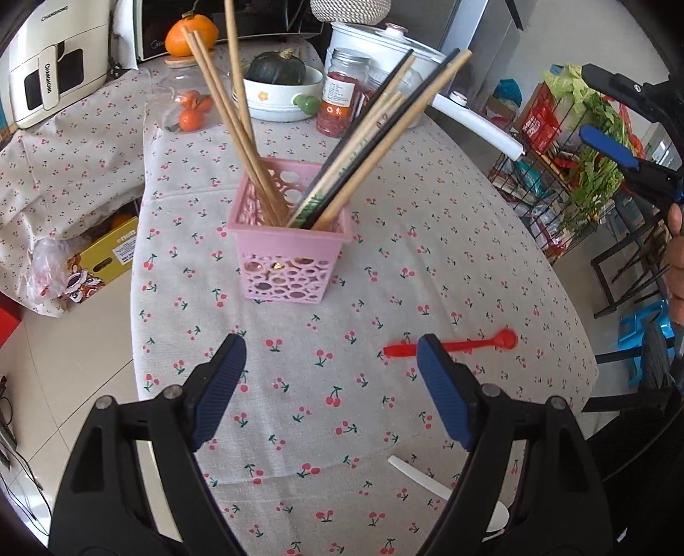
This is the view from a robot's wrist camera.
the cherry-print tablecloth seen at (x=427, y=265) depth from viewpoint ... 29.1 cm
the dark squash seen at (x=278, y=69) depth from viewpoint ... 32.2 cm
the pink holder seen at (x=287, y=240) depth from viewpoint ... 15.6 cm
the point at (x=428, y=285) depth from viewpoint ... 27.5 cm
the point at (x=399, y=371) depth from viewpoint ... 21.8 cm
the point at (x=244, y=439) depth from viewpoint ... 16.3 cm
